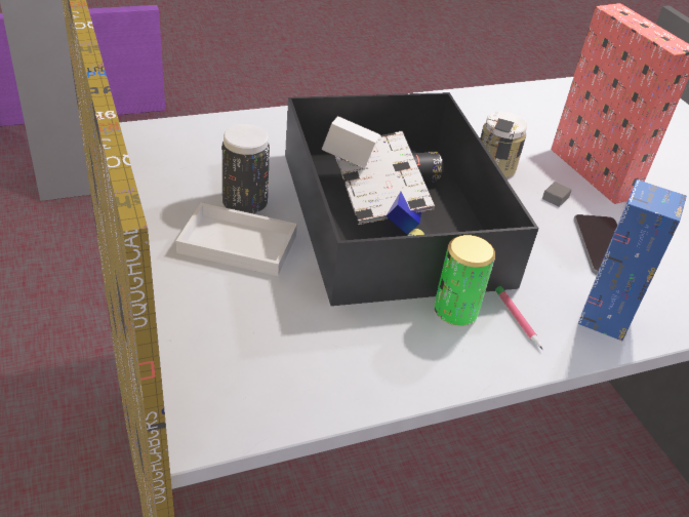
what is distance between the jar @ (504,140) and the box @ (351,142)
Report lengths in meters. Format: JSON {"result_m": 0.30}
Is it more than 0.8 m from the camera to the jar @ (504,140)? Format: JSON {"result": true}
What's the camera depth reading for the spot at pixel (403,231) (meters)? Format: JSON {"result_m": 1.27}
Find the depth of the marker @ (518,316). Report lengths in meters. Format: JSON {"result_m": 1.13}
